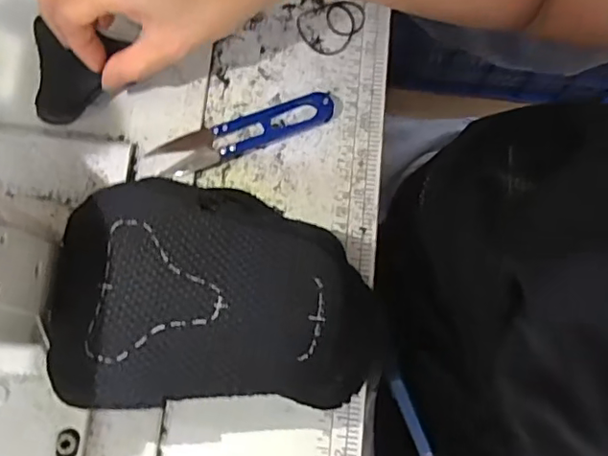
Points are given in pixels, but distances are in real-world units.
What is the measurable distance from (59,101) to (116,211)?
8.6 centimetres

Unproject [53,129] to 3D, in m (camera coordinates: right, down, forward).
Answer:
(-0.154, -0.061, 0.348)

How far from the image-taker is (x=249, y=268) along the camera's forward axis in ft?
0.940

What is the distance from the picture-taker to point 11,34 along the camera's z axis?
0.363 meters

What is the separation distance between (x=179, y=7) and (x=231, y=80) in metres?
0.102

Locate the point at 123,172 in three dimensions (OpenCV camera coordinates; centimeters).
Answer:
(-10.9, -3.3, 34.2)

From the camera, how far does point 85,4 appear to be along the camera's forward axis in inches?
10.96

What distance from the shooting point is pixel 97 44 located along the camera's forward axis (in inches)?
12.36

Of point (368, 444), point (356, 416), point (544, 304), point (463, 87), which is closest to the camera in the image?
point (544, 304)

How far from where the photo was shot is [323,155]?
0.363 m

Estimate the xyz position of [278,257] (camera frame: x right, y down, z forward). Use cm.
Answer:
(-1.3, 1.5, 28.8)

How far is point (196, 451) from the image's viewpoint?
1.070ft

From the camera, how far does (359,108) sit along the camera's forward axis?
1.211 ft

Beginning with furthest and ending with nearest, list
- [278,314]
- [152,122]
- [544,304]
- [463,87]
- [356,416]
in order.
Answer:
[463,87] > [152,122] > [356,416] > [278,314] > [544,304]

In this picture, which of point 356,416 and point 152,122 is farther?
point 152,122

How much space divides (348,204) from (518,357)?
13.8cm

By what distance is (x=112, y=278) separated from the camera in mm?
282

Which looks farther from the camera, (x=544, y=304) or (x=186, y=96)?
(x=186, y=96)

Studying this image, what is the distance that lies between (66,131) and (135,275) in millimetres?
124

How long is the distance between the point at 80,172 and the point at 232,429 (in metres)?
0.178

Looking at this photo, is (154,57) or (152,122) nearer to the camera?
(154,57)

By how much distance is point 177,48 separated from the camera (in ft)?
0.951

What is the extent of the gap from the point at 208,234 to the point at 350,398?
128 mm
